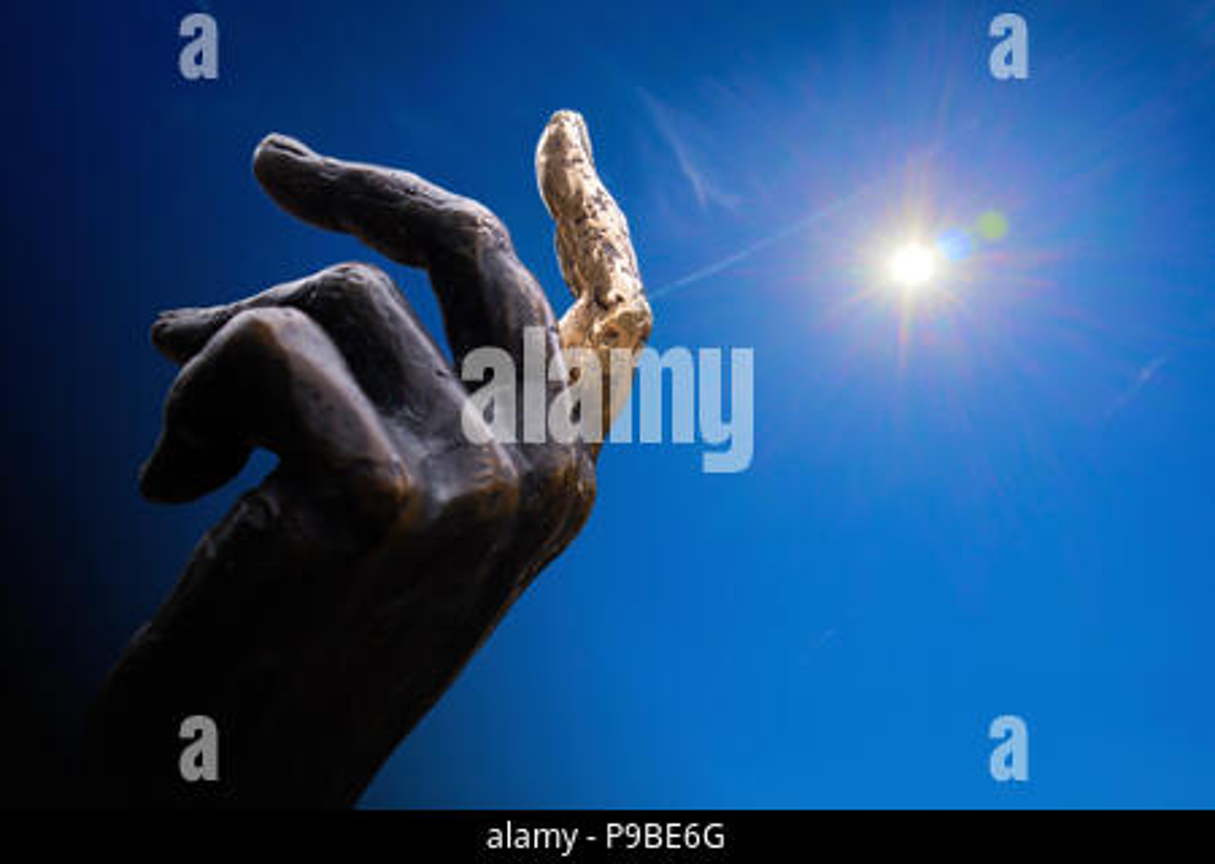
How far into the scene is the bronze hand statue at column 357, row 484, counting from the camera? Roughly is fine. -> 341 millimeters or so.
How wide should I open the fingers to get around the bronze hand statue at column 357, row 484? Roughly is fine. -> Something like 137 millimeters.
